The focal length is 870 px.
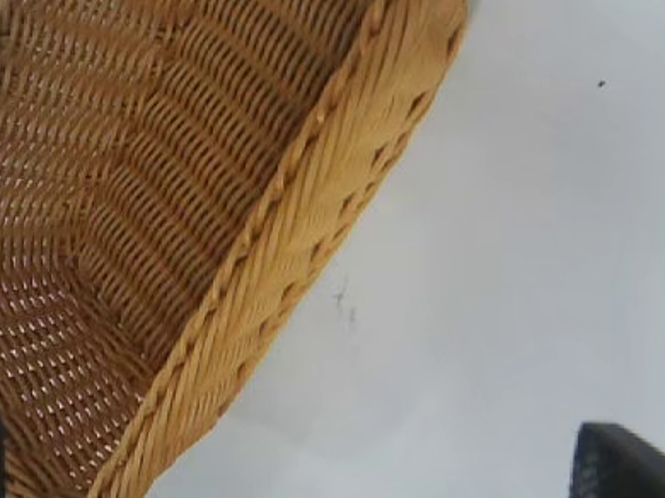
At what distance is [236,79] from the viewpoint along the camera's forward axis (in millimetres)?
364

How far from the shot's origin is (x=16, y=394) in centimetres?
36.3

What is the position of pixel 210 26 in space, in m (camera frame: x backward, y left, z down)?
(-0.370, 0.052, -0.095)

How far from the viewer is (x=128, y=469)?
296 millimetres

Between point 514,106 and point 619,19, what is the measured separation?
42 mm

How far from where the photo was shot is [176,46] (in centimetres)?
38.0

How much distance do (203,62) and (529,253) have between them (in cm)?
16.6

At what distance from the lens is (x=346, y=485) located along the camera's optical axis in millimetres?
343

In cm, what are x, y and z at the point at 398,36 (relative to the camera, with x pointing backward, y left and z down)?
(-24.1, -1.8, -5.9)

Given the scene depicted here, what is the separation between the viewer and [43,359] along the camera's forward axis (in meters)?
0.381

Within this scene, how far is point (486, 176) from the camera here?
304mm

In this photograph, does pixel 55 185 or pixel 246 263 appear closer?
pixel 246 263

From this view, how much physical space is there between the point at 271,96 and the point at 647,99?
146 mm

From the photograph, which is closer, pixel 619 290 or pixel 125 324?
pixel 619 290

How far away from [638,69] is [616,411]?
0.107 metres

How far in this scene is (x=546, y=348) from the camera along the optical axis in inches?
11.56

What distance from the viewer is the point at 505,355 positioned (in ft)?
0.991

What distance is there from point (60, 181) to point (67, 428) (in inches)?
4.47

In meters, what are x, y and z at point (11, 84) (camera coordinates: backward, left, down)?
(-0.352, 0.131, -0.067)

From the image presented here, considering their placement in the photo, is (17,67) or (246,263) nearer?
(246,263)

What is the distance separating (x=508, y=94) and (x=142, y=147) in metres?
0.175
